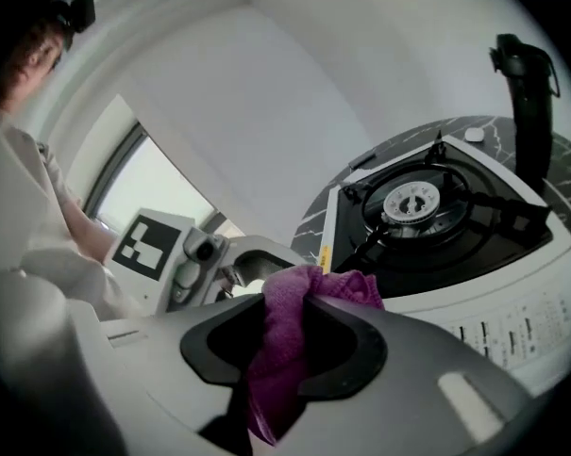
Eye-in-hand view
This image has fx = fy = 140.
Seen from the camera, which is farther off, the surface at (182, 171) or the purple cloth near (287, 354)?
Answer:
the surface at (182, 171)
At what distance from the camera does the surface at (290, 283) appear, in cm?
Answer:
9.9 centimeters
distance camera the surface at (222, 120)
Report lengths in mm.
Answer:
527 millimeters
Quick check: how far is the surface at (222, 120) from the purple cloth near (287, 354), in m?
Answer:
0.790 meters
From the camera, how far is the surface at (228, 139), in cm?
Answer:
56.2 centimeters
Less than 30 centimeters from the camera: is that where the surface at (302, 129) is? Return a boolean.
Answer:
false
